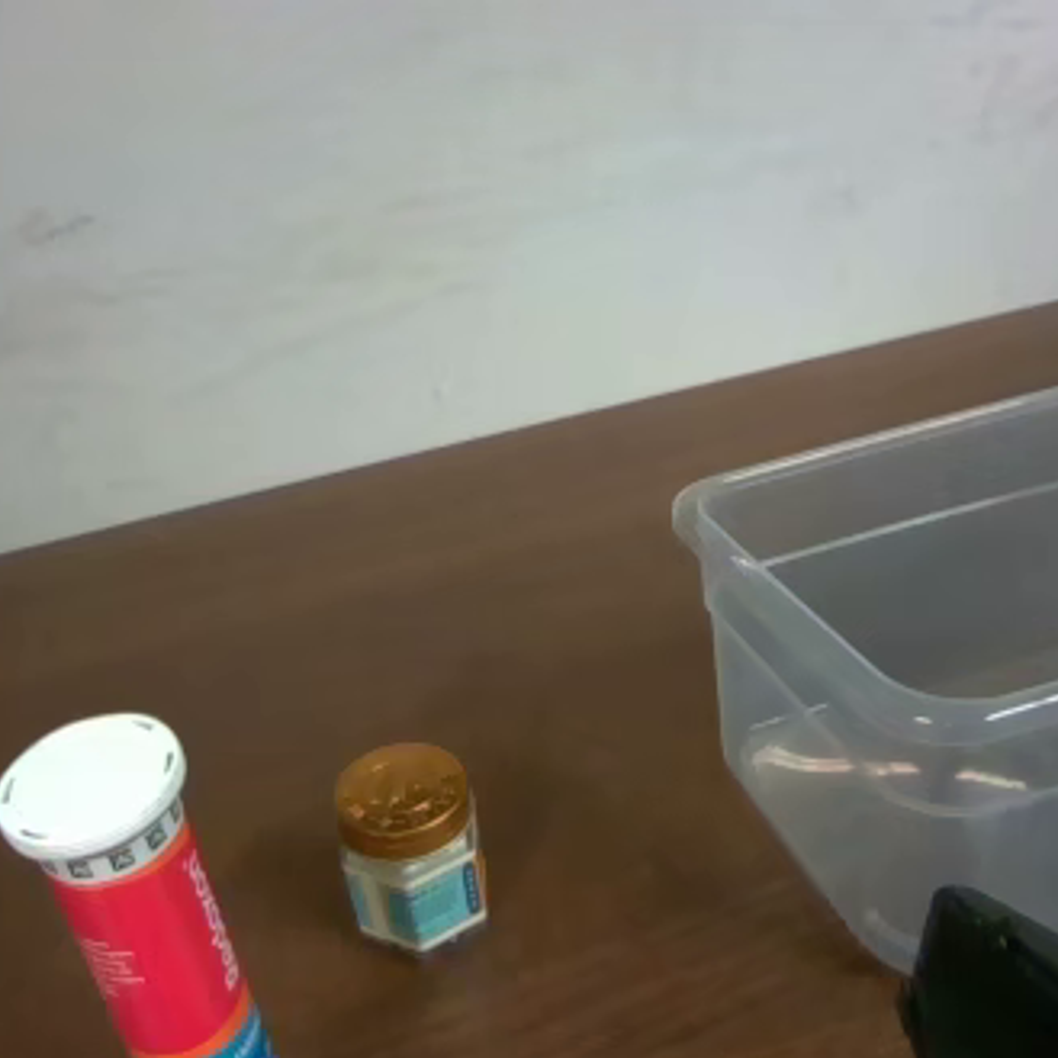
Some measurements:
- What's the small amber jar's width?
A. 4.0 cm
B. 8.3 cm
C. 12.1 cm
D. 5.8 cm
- A
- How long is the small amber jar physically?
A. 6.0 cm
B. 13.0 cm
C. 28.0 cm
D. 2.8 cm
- A
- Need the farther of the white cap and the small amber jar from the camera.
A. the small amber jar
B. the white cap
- A
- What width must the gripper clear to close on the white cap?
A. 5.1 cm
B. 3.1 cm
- B
